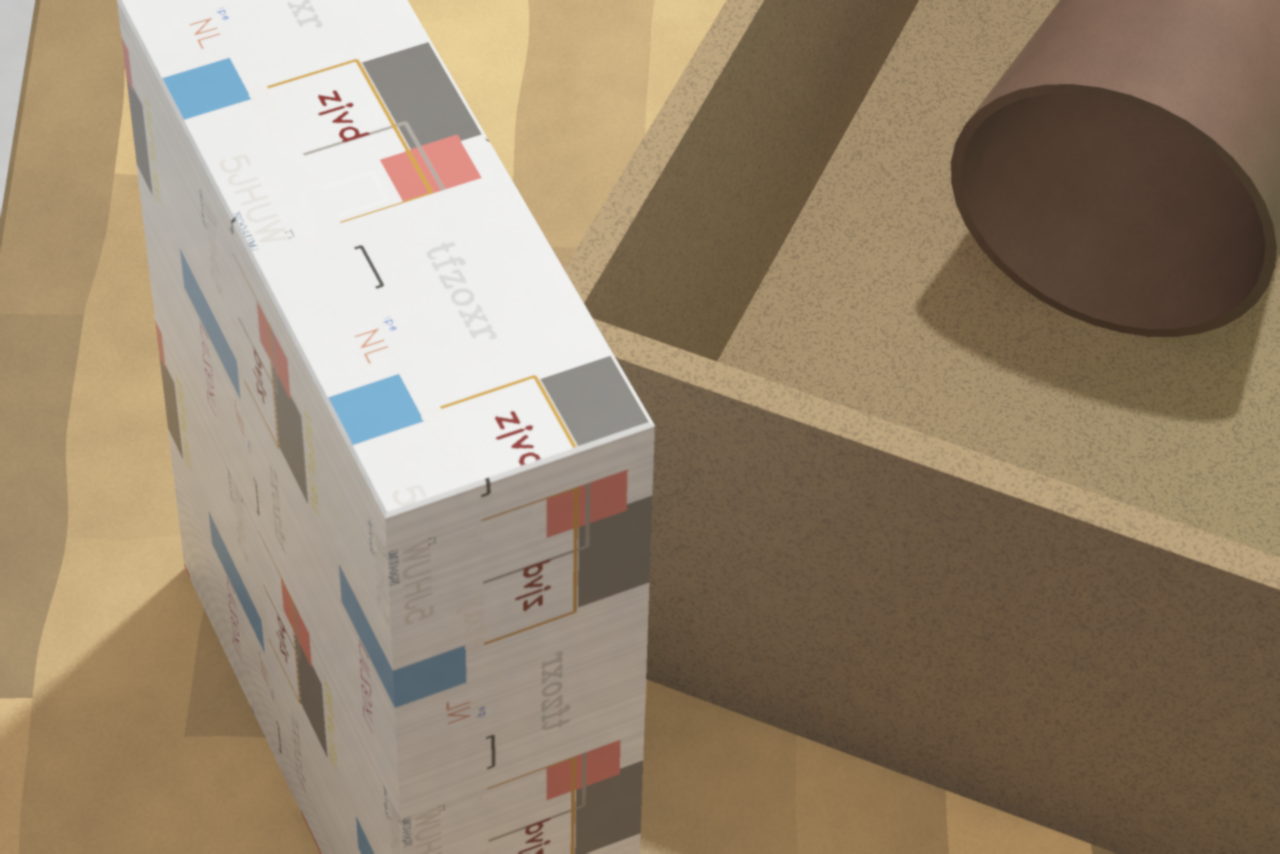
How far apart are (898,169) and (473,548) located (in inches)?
13.39

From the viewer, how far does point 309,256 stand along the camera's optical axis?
2.624 ft

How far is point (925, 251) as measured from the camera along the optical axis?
1.070 meters

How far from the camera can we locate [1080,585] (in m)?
0.883

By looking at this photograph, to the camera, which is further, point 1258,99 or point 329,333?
point 1258,99

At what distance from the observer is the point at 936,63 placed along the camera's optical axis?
111.5 centimetres

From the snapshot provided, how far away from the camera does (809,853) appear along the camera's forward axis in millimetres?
953

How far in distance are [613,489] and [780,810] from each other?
0.648 feet

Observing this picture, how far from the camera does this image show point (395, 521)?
2.499ft

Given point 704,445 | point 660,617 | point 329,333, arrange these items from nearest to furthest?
point 329,333 → point 704,445 → point 660,617

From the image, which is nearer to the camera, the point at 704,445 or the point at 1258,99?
the point at 704,445

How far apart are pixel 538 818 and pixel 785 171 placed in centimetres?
24.5

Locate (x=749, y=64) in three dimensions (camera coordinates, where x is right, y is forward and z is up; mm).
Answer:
(27, 972, 89)

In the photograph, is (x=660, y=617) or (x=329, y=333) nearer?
(x=329, y=333)

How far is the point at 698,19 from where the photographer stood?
3.705ft

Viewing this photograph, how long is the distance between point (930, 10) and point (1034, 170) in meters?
0.085

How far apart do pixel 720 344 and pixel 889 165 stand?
0.277ft

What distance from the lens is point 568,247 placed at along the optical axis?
42.28 inches

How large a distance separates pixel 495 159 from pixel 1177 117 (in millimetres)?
235

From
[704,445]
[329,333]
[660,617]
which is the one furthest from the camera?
[660,617]

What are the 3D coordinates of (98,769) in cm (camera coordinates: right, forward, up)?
(-13.2, 96.5, -8.4)

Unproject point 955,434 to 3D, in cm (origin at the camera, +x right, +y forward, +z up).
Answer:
(8.2, 103.0, -0.2)

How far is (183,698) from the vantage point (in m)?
0.978
